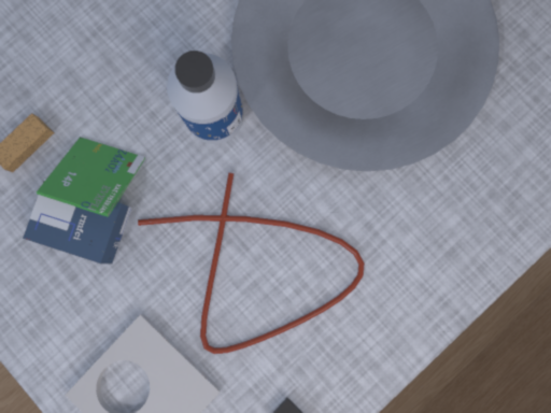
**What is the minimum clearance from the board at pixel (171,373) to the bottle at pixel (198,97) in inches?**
about 7.0 inches

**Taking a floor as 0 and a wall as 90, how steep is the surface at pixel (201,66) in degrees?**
about 0°

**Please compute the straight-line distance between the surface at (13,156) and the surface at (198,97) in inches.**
about 8.4 inches

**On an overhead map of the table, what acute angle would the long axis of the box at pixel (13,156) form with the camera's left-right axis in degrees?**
about 45°

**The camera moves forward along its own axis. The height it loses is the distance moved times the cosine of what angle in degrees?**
about 7°

